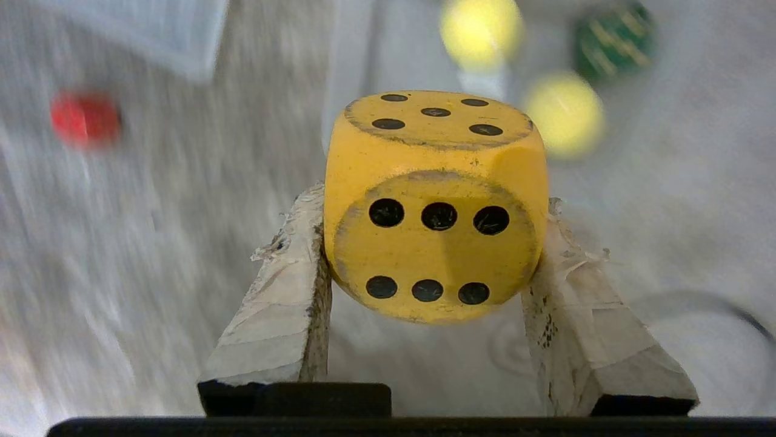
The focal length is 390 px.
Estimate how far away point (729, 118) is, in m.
0.359
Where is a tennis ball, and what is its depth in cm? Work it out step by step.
Location: (481, 23)
Edge pixels: (441, 35), (521, 35)
Apparent size = 521 - 441 = 80 px
Real size ≈ 7.0 cm
Distance from the camera = focal length × real size / apparent size = 390 × 7.0 / 80 = 34.1 cm
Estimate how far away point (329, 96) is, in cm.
43.6
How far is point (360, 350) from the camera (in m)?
0.551
